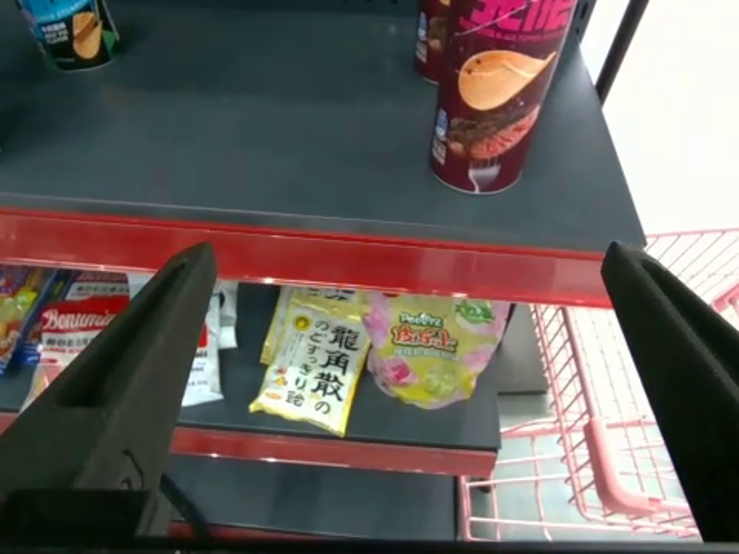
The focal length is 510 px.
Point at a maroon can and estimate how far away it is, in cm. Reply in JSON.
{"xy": [504, 43], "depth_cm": 26.1}
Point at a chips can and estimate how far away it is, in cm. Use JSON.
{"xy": [73, 30], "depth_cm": 40.7}
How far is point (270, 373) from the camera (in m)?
0.695
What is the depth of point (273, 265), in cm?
33.7
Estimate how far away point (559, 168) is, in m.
0.361
